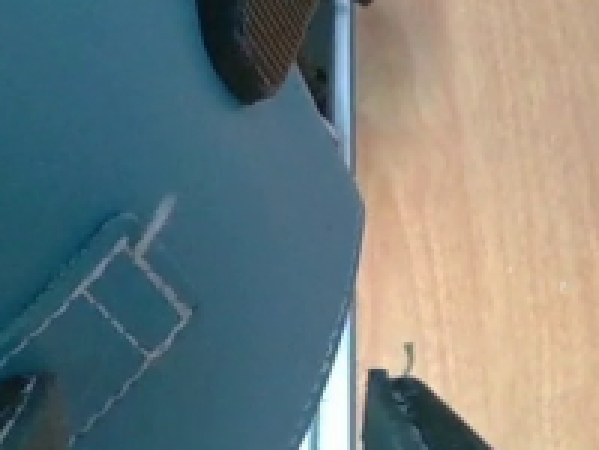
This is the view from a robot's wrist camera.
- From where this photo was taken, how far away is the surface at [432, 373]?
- Estimated at 16.6 inches.
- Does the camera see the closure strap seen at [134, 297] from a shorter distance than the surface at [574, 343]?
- Yes
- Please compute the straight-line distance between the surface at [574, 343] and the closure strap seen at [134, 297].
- Around 13.4 inches.
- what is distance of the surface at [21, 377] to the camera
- That's 3.5 inches.
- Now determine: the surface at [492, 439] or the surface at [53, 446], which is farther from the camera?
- The more distant is the surface at [492, 439].
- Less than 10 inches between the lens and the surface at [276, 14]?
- Yes
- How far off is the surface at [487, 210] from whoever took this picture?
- 18.0 inches, roughly.
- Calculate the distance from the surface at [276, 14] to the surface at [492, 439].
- Roughly 12.4 inches in a straight line.
